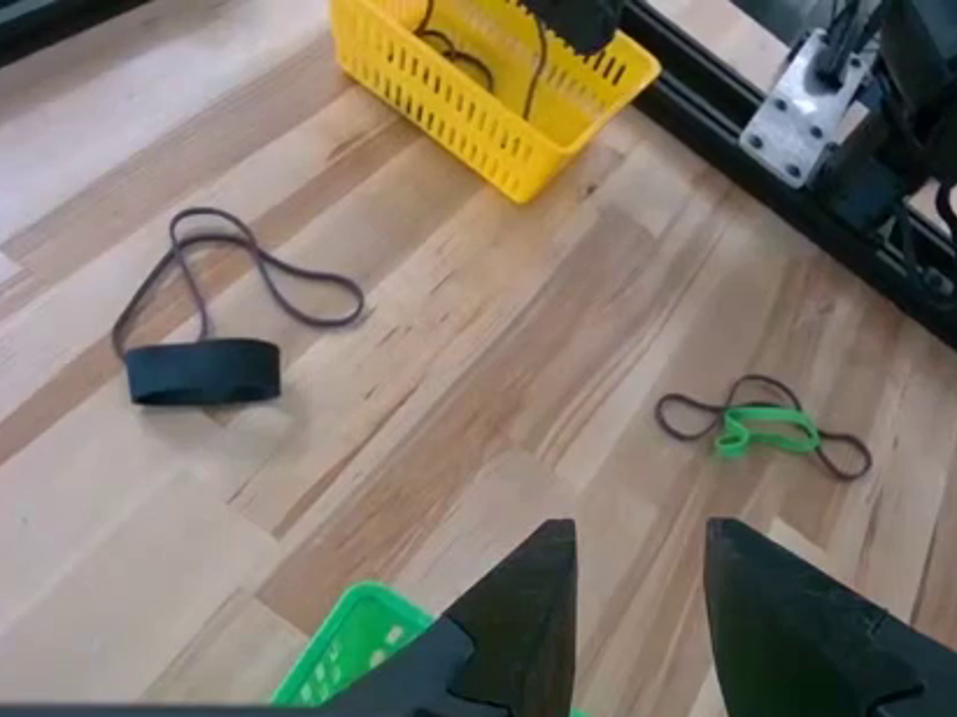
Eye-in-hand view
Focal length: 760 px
Would the yellow basket at x=511, y=147 need to travel left to come in line with the gripper, which stays still? No
Moving forward 20 centimeters, would the gripper's fingertips stop short of the yellow basket at x=511, y=147? Yes
